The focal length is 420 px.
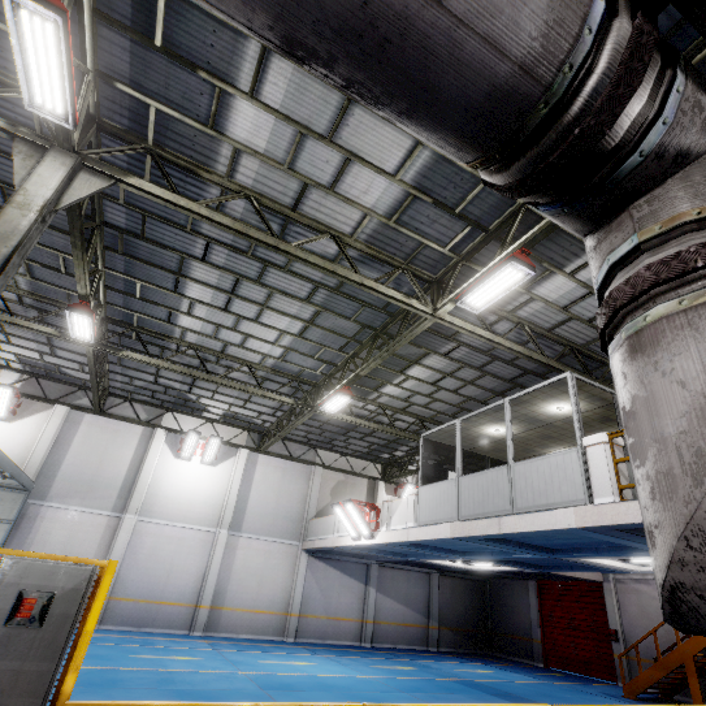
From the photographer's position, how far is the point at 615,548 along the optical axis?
10.6 metres

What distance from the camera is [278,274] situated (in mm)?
10939

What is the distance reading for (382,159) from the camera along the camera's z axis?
7.69 metres

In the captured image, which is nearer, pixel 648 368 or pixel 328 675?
pixel 648 368

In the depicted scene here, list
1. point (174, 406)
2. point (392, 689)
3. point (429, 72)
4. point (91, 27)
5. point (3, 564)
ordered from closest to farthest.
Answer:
point (429, 72) → point (3, 564) → point (91, 27) → point (392, 689) → point (174, 406)

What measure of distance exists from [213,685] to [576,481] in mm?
9519

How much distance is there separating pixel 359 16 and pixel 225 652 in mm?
18007

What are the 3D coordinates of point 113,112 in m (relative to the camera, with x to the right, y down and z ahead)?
(-4.24, -4.28, 7.62)

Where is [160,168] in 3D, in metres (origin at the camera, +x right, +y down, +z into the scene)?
(-3.57, -3.44, 7.93)

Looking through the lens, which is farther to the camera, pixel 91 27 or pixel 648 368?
pixel 91 27

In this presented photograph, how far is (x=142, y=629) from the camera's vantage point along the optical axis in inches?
665

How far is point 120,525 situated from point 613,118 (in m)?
21.3

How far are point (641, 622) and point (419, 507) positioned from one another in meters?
12.4

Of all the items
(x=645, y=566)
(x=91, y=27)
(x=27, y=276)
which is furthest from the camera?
(x=645, y=566)

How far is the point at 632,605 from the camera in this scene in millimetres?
17329

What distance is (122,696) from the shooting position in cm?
828

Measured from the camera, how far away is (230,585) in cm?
1886

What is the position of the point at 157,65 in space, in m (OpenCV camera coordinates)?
(-3.10, -4.58, 6.81)

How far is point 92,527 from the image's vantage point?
1757cm

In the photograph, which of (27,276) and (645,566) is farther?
(645,566)

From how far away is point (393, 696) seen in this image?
10678mm

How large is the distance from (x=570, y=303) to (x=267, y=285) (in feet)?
26.0

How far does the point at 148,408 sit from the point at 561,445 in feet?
59.3
